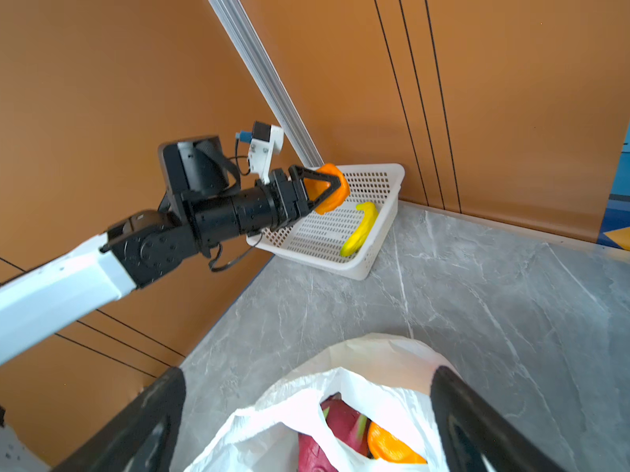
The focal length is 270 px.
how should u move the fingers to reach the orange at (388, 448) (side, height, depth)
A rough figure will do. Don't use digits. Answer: Ten centimetres to the right; twenty-eight centimetres down; eleven centimetres forward.
